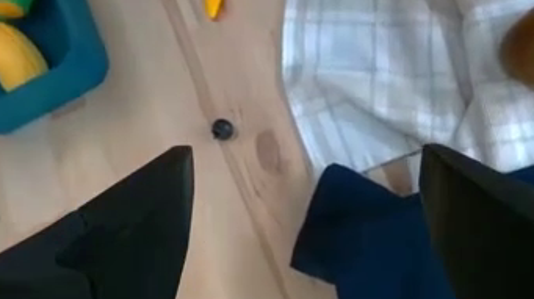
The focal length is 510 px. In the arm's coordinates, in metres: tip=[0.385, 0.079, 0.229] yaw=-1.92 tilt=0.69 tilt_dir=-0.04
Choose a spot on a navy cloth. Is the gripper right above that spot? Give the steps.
Navy cloth: pixel (360, 249)
Where the gripper would land: (367, 204)
Gap right in the image ≈ -0.004 m
Gap up in the image ≈ -0.024 m
Image right, in the arm's axes = (cos(yaw), sin(yaw)) = (cos(-1.92), sin(-1.92)) = (-0.342, -0.940)
Image up, in the arm's axes = (-sin(yaw), cos(yaw)) = (0.940, -0.342)
Move = gap right * image right + gap up * image up = -0.004 * (-0.342, -0.940) + (-0.024) * (0.940, -0.342) = (-0.021, 0.012) m
Goal = tip + move = (0.385, 0.079) + (-0.021, 0.012) = (0.364, 0.091) m
Length of the move = sqrt((-0.021)^2 + 0.012^2) = 0.024 m
Lined up (within 0.02 m)? 0.024 >= 0.02, so no
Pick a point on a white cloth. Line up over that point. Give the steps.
White cloth: pixel (396, 83)
Where the gripper would land: (367, 204)
Gap right in the image ≈ 0.023 m
Gap up in the image ≈ 0.078 m
Image right, in the arm's axes = (cos(yaw), sin(yaw)) = (cos(-1.92), sin(-1.92)) = (-0.342, -0.940)
Image up, in the arm's axes = (-sin(yaw), cos(yaw)) = (0.940, -0.342)
Move = gap right * image right + gap up * image up = 0.023 * (-0.342, -0.940) + 0.078 * (0.940, -0.342) = (0.065, -0.048) m
Goal = tip + move = (0.385, 0.079) + (0.065, -0.048) = (0.450, 0.031) m
Length of the move = sqrt(0.065^2 + (-0.048)^2) = 0.081 m
Lined up before the move (within 0.02 m)? 0.081 >= 0.02, so no
